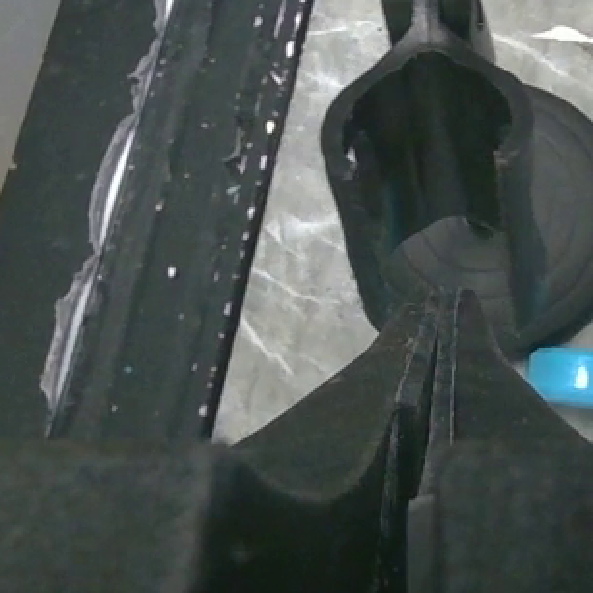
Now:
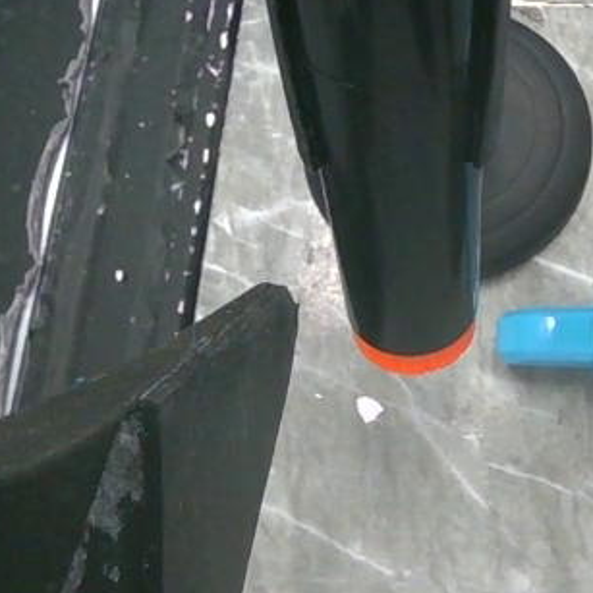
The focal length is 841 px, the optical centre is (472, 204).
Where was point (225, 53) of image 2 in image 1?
[289, 62]
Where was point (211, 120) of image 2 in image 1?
[271, 128]
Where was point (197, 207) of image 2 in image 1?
[251, 213]
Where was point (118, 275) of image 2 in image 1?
[171, 271]
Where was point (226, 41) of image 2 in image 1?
[292, 50]
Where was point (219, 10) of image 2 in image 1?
[287, 18]
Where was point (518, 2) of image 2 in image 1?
[581, 39]
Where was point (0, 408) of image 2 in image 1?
[52, 388]
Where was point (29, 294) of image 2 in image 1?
[87, 281]
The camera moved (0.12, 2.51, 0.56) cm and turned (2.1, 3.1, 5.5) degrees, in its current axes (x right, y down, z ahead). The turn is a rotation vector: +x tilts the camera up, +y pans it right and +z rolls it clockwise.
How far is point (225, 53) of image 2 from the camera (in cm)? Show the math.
Match in image 1: (289, 62)
Lens distortion: small
Without the rotation = (289, 62) rotated by (-2.1, -3.1, -5.5) degrees = (230, 112)
Parallax in y = 112 - 53 = 59 px
Pixels from centre = 112 - 204 = -92 px
Depth = (focal length · move down - pixels from centre · move ahead) / parallax = (841 · 2.51 - (-92) · 0.56) / 59 = (2110.91 - (-51.52)) / 59 = 2162.43 / 59 = 36.7 cm
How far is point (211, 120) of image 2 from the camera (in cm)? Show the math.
Match in image 1: (271, 128)
Lens distortion: small
Without the rotation = (271, 128) rotated by (-2.1, -3.1, -5.5) degrees = (218, 180)
Parallax in y = 180 - 120 = 60 px
Pixels from centre = 180 - 204 = -24 px
Depth = (focal length · move down - pixels from centre · move ahead) / parallax = (841 · 2.51 - (-24) · 0.56) / 60 = (2110.91 - (-13.44)) / 60 = 2124.35 / 60 = 35.4 cm
